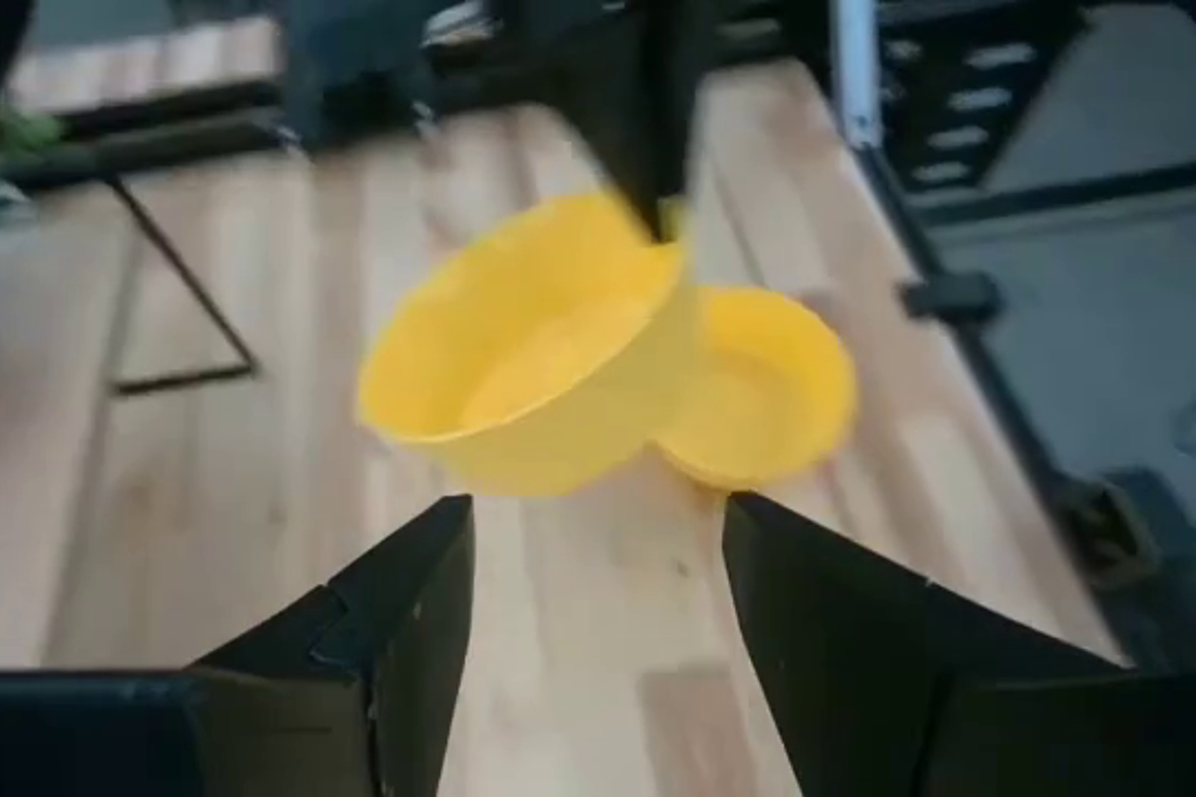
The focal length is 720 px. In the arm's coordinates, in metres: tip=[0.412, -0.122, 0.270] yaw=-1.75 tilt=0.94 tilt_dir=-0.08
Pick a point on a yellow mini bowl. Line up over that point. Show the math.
Yellow mini bowl: at (532, 357)
Spot straight below the gripper: (649, 766)
Error right in the picture ≈ -0.031 m
Error up in the picture ≈ 0.125 m
Picture right, in the arm's axes = (cos(yaw), sin(yaw)) = (cos(-1.75), sin(-1.75)) = (-0.178, -0.984)
Picture up, in the arm's axes = (-sin(yaw), cos(yaw)) = (0.984, -0.178)
Move = error right · picture right + error up · picture up = -0.031 · (-0.178, -0.984) + 0.125 · (0.984, -0.178) = (0.129, 0.008) m
Target = tip + move = (0.412, -0.122) + (0.129, 0.008) = (0.541, -0.114) m
Distance to move = √(0.129² + 0.008²) = 0.129 m
Already lined up (within 0.02 m)? 0.129 ≥ 0.02, so no
